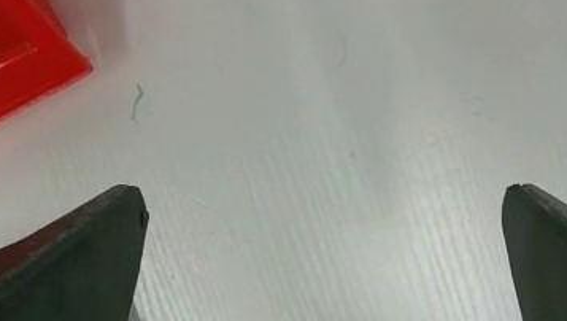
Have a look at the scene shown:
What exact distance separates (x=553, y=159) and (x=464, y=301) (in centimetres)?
8.0

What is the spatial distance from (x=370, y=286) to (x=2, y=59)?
0.195 m

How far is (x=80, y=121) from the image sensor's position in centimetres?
33.8

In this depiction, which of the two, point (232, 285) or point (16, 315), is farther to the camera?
point (232, 285)

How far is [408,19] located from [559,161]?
9.9cm

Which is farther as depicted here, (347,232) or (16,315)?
(347,232)

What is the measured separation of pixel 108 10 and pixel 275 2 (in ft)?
0.265

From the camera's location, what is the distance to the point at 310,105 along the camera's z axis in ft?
1.081

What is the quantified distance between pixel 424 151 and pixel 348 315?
0.285 ft

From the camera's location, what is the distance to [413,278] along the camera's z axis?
33.1cm

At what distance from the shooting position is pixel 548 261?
4.71 inches

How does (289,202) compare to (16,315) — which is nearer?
(16,315)

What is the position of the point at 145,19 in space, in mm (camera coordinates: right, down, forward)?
(-66, -68, 333)

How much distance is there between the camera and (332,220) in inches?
13.06

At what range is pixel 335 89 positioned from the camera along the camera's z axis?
0.328 m

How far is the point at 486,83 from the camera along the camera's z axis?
1.057ft

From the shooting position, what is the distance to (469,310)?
32.9cm

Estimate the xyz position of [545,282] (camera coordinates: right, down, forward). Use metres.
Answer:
(0.047, 0.022, 0.121)

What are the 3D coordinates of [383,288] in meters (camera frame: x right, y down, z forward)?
(0.049, 0.061, 0.332)

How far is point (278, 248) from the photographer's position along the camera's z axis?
33.4 centimetres

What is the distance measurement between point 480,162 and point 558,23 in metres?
0.077
